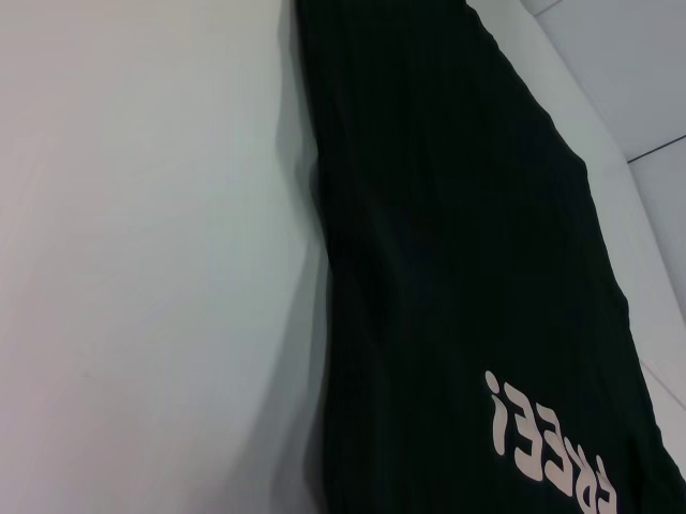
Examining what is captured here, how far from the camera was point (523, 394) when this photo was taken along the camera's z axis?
39.9 cm

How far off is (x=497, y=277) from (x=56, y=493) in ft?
1.112

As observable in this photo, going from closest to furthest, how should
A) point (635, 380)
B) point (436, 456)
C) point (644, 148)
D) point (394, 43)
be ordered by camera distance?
1. point (436, 456)
2. point (394, 43)
3. point (635, 380)
4. point (644, 148)

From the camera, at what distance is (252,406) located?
0.217m

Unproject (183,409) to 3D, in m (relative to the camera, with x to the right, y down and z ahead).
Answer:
(-0.045, 0.044, 0.194)

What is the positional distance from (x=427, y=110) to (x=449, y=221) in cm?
8.9

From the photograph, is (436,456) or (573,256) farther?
(573,256)

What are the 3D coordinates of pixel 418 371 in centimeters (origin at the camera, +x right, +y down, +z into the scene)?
(3.8, 5.0, 29.8)

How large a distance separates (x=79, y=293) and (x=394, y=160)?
0.235 m

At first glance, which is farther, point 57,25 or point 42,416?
point 57,25

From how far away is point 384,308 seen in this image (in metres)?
0.283

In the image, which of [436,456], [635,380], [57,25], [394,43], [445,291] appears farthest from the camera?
[635,380]

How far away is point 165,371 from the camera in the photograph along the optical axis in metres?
0.195

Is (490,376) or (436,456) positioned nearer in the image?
(436,456)

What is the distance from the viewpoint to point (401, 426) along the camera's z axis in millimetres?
272

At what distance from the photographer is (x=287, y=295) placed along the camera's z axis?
10.09 inches

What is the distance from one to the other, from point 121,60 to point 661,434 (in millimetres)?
620

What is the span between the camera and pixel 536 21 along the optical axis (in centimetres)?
100.3

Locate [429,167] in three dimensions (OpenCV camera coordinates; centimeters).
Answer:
(6.0, -6.0, 41.8)

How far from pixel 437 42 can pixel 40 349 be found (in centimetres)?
44.5

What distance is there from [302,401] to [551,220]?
43.3 cm

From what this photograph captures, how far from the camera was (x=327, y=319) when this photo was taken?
272mm

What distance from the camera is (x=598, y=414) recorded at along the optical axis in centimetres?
49.9
